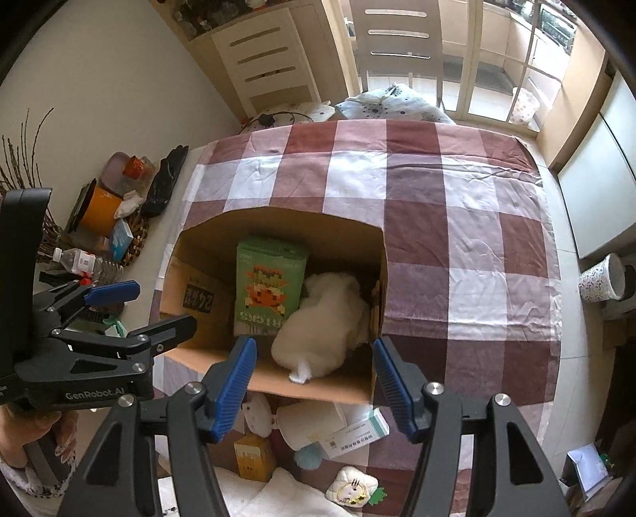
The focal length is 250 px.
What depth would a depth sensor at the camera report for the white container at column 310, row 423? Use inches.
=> Somewhere near 10.7 inches.
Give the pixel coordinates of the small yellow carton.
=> column 252, row 457
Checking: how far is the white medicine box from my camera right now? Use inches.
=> Somewhere near 10.8 inches.
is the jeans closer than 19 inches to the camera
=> I can't see the jeans here.
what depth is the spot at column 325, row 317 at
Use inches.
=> Roughly 9.7 inches from the viewpoint.
